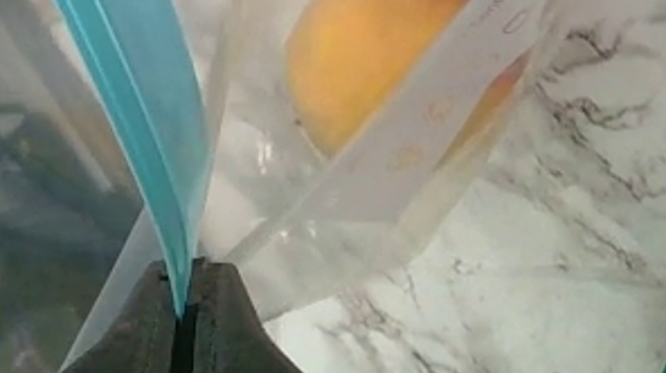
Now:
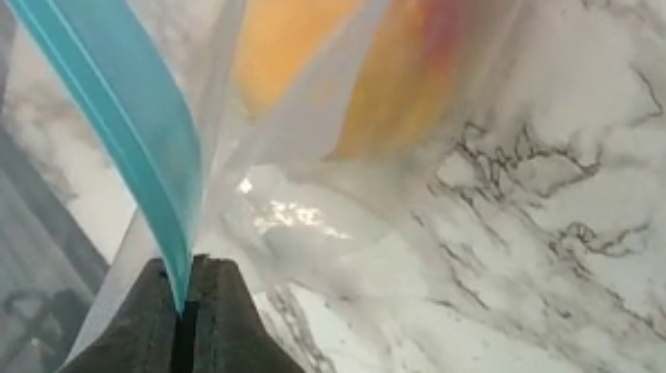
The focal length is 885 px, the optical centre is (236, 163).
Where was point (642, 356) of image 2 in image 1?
[616, 212]
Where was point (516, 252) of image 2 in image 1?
[522, 117]
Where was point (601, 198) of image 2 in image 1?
[610, 79]
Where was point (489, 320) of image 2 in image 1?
[484, 172]
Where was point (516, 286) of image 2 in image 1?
[516, 145]
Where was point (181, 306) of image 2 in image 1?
on the gripper
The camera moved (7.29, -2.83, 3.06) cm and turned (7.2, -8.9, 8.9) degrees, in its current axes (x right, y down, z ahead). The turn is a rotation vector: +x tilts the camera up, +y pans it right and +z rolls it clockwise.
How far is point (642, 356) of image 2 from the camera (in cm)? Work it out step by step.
Same point in image 1: (616, 212)
Lens distortion: small
With the camera's turn undone = (616, 212) rotated by (-7.2, 8.9, -8.9) degrees = (810, 257)
Parallax in x = 810 - 642 = 168 px
Pixels from centre = 810 - 236 = 574 px
Depth = (focal length · move right - pixels from centre · move ahead) / parallax = (885 · 7.29 - 574 · 3.06) / 168 = (6451.65 - 1756.44) / 168 = 4695.21 / 168 = 27.9 cm
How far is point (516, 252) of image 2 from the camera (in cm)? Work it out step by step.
Same point in image 1: (522, 117)
Lens distortion: small
With the camera's turn undone = (522, 117) rotated by (-7.2, 8.9, -8.9) degrees = (679, 171)
Parallax in x = 679 - 516 = 163 px
Pixels from centre = 679 - 236 = 443 px
Depth = (focal length · move right - pixels from centre · move ahead) / parallax = (885 · 7.29 - 443 · 3.06) / 163 = (6451.65 - 1355.58) / 163 = 5096.07 / 163 = 31.3 cm
